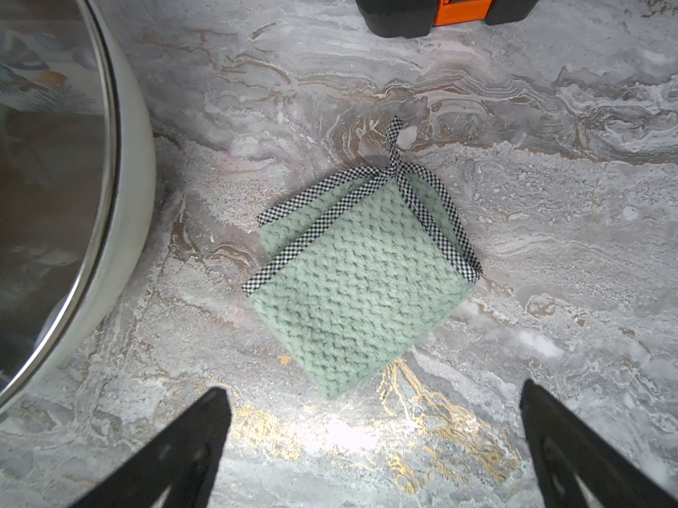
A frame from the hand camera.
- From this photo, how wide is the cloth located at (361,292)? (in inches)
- Around 6.2 in across.
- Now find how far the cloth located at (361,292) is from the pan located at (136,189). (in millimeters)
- Best guess: 155 mm.
